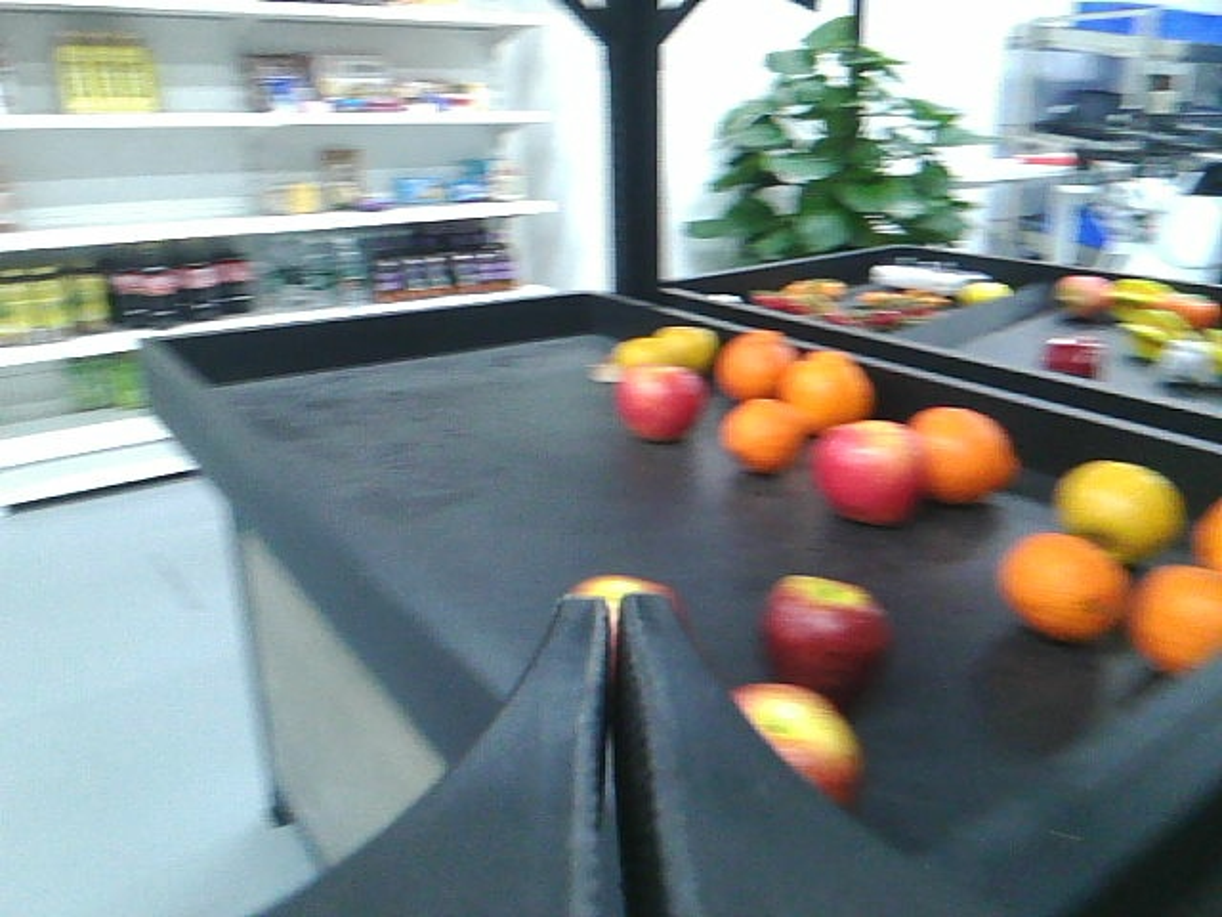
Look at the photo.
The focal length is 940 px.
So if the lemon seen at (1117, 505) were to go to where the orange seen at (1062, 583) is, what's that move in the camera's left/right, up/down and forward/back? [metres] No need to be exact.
left by 0.10 m, down by 0.04 m and back by 0.11 m
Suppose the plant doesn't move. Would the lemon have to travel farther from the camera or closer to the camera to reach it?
farther
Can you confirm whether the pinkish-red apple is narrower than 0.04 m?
nope
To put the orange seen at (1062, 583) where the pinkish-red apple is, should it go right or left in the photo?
left
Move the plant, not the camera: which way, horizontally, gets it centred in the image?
left
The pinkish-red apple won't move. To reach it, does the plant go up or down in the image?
down
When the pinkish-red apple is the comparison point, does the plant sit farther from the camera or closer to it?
farther
